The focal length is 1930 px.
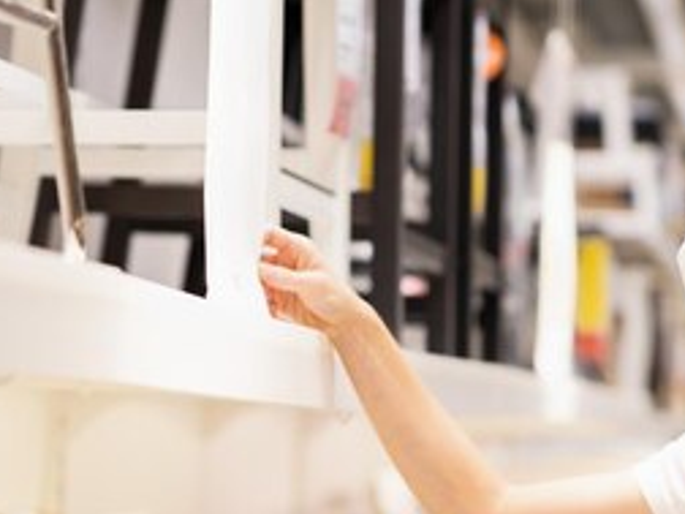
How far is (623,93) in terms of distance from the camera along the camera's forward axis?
21.4 ft

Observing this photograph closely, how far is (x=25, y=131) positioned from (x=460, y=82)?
5.08 ft

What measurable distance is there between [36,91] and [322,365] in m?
0.45

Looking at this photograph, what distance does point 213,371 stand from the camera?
5.89ft

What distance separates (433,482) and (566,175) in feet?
8.01

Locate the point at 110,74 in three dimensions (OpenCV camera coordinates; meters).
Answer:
(-0.39, -0.31, 3.28)

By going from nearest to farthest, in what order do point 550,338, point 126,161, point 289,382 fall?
point 289,382
point 126,161
point 550,338

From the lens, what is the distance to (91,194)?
2995mm

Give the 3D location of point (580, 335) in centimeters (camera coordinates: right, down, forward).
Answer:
(75, 25, 606)

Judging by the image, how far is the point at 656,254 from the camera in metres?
7.19

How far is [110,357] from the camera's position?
1513mm

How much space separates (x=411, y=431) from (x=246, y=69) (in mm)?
449

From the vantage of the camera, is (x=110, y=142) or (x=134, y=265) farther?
(x=134, y=265)

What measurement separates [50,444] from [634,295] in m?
4.37

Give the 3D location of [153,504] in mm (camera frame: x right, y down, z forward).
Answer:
(-404, 529, 4128)

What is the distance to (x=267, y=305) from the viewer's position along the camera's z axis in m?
2.15

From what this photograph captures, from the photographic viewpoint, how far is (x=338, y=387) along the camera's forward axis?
225 centimetres

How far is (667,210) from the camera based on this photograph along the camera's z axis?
7430mm

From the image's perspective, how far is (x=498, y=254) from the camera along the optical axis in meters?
4.39

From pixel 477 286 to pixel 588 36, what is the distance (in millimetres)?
5160

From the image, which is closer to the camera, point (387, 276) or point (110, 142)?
point (110, 142)

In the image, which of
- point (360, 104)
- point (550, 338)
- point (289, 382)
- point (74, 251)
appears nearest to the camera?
point (74, 251)

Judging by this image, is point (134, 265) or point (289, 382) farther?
point (134, 265)
